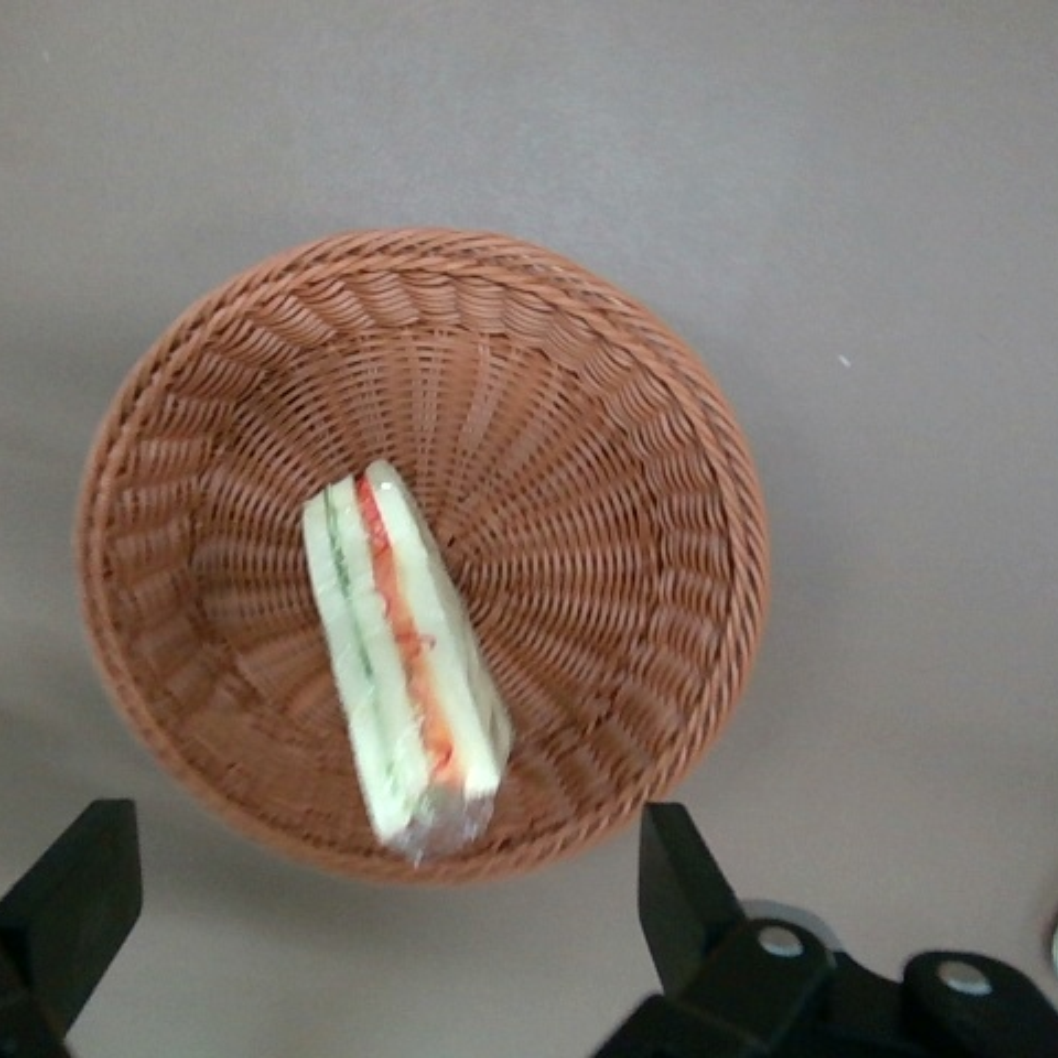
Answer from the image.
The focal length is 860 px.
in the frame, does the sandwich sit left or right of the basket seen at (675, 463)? left
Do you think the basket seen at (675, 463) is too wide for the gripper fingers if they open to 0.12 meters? yes
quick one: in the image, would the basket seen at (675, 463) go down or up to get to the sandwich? down
